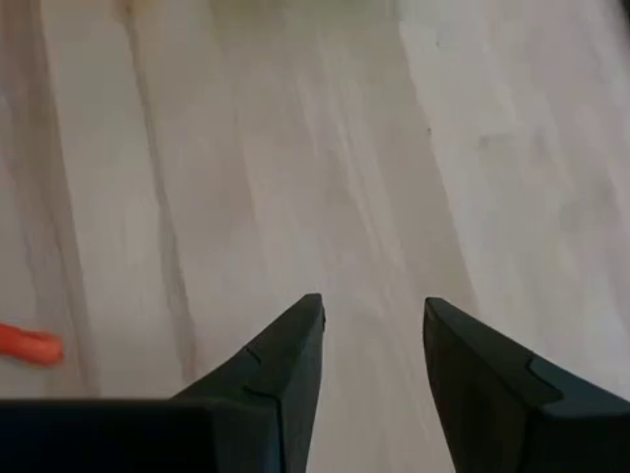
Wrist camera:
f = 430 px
### Let me know the depth of the small orange-red toy carrot at (36, 347).
About 190 mm

### left or right to line up w/ the small orange-red toy carrot at (36, 347)?
Left

